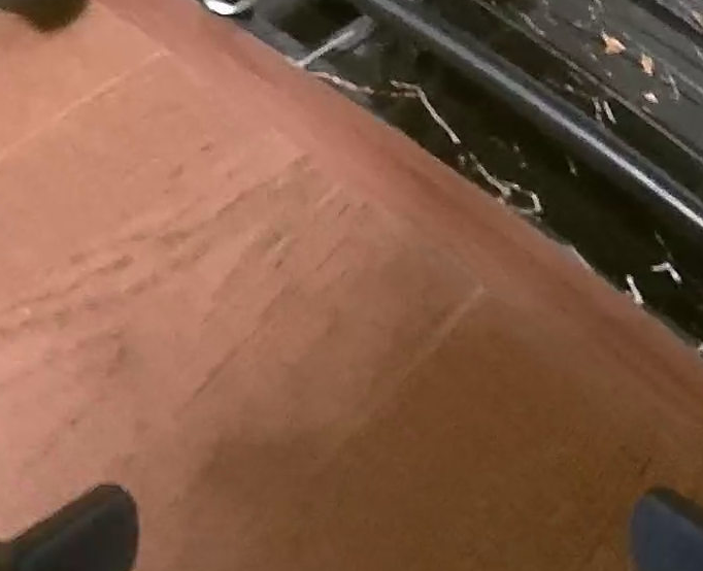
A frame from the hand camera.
### What's the additional depth of pixel x=96, y=30 compared with pixel x=422, y=540? A rough figure will do.
12 cm

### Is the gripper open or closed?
The gripper is open, with its two fingers far apart.

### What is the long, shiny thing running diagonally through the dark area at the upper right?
It is a dark, glossy bar or rail.

### what is distance between the spot at x=167, y=312 and the spot at x=580, y=131
A rough figure will do.
17 cm

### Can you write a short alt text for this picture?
A reddish-brown surface with pale lines runs alongside a dark strip scattered with light debris, seen from above.

